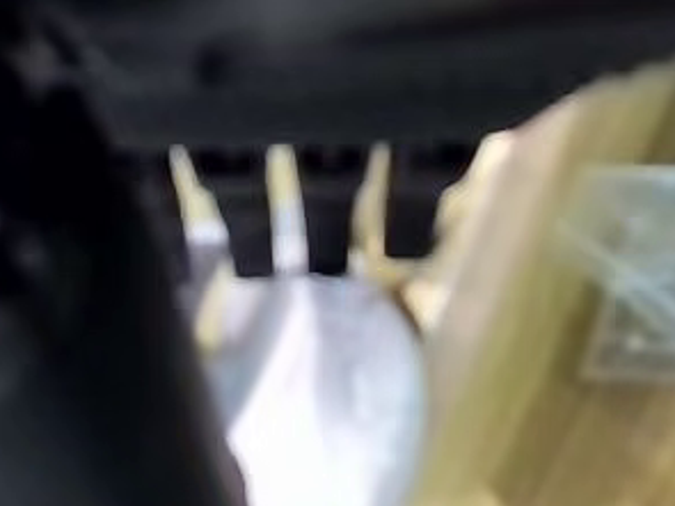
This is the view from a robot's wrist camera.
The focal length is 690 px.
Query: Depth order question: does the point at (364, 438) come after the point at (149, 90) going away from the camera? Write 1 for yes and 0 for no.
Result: 1
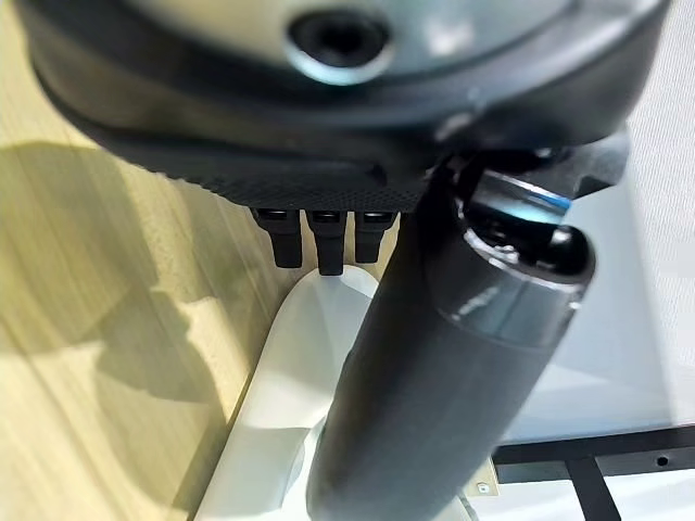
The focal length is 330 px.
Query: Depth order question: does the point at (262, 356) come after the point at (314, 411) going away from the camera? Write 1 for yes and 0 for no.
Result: 1
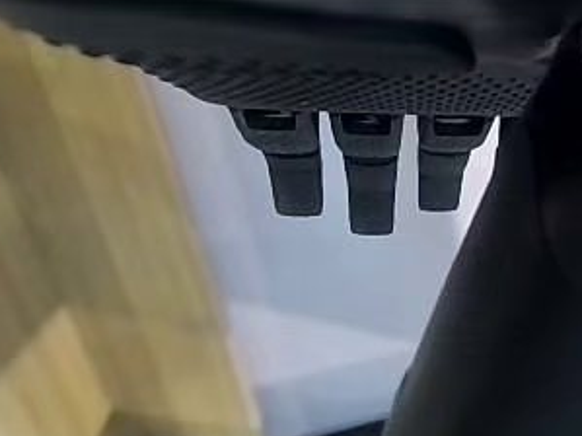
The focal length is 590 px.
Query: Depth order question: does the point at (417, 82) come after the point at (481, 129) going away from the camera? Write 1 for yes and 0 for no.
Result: 0
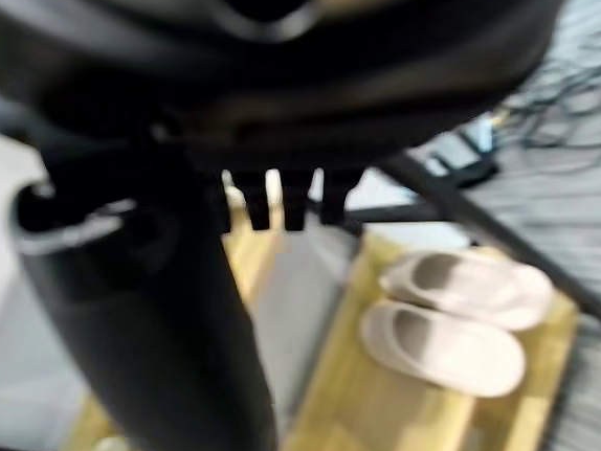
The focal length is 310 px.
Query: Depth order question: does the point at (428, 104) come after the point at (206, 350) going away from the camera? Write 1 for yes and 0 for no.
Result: 0
